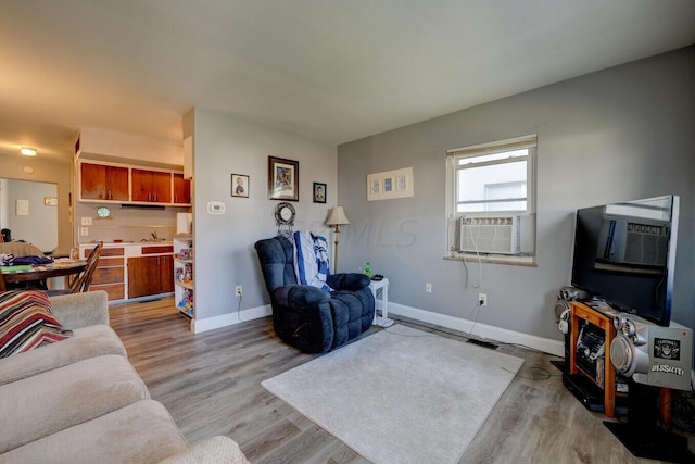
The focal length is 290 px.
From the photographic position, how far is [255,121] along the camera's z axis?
347cm

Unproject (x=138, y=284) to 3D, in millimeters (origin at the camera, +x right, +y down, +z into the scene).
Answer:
(-3120, 778, 4316)

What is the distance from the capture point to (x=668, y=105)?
6.91ft

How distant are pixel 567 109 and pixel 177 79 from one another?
11.1 ft

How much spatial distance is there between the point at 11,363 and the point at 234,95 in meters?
2.45

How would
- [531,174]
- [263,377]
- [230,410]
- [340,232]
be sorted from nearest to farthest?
[230,410], [263,377], [531,174], [340,232]

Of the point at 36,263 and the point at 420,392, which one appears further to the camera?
the point at 36,263

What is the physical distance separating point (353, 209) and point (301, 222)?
2.61ft

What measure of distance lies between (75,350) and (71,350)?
19mm

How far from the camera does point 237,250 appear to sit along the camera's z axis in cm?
342

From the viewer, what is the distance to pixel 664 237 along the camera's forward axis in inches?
61.0

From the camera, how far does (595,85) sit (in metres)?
2.38

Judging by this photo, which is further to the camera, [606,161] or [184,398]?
[606,161]

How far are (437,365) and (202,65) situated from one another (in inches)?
120

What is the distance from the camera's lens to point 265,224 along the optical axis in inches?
145

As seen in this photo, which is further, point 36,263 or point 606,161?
point 36,263

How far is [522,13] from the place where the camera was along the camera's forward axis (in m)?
1.74

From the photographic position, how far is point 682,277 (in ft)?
6.64

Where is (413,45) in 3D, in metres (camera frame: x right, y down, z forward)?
(0.46, -1.31, 2.03)

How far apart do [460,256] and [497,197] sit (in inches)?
28.4

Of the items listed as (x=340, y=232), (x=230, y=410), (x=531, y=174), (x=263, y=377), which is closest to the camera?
(x=230, y=410)

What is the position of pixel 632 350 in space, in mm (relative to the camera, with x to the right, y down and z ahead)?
(1484, 616, 1506)

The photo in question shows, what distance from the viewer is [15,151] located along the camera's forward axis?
15.6 ft
